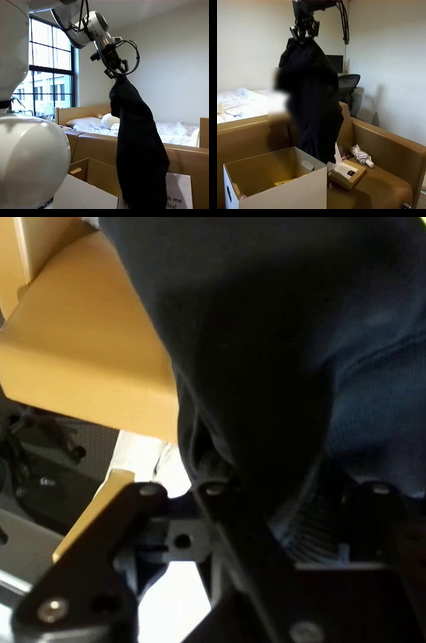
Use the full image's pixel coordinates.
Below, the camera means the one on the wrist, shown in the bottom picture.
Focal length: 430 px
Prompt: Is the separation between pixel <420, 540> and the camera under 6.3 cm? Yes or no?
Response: no

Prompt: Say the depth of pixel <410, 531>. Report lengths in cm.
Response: 10.0 cm

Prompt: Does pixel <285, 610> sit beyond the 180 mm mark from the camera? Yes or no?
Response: no

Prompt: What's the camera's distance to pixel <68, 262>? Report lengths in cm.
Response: 89.9 cm

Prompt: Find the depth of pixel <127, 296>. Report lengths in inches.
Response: 32.7 in

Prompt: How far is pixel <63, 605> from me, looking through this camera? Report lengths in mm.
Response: 84 mm

